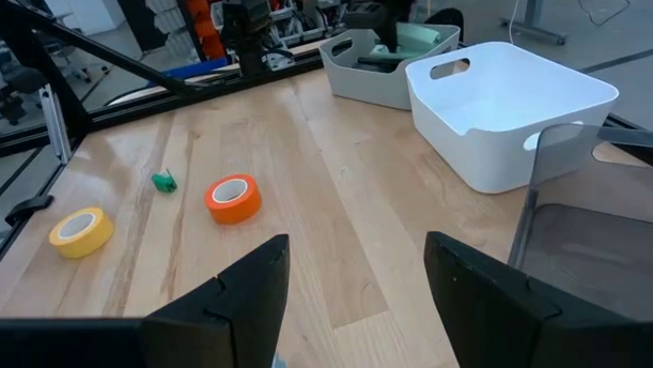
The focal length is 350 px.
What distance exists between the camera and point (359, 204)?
0.377 m

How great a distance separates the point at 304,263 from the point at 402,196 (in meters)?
0.130

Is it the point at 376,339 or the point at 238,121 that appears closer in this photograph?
the point at 376,339

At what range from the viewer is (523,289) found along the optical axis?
0.068 metres

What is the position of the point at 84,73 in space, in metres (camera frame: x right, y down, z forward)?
(-2.633, -1.206, 3.688)

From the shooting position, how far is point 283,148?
0.499 meters

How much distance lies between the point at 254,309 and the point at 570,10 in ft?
13.511

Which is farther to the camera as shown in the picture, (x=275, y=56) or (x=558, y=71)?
(x=275, y=56)

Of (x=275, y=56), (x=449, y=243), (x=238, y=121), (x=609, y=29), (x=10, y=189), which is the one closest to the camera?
(x=449, y=243)

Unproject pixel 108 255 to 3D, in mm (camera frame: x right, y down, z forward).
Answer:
(-250, 81, 388)

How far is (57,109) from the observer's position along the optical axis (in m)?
0.612

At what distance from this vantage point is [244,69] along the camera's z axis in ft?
2.279

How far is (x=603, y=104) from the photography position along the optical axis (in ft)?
0.983

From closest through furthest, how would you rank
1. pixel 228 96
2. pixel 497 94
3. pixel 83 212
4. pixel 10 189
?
pixel 83 212, pixel 497 94, pixel 228 96, pixel 10 189

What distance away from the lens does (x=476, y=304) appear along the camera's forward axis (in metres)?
0.077

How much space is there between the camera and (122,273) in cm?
36.2

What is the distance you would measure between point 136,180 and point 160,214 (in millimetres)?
115

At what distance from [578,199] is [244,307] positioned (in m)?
0.351

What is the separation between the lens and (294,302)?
0.976 ft

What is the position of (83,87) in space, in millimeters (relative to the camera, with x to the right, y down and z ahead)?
(-2456, -979, 3425)

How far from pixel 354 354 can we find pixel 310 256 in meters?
0.104

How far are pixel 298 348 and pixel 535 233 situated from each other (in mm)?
226

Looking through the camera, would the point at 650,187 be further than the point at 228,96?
No
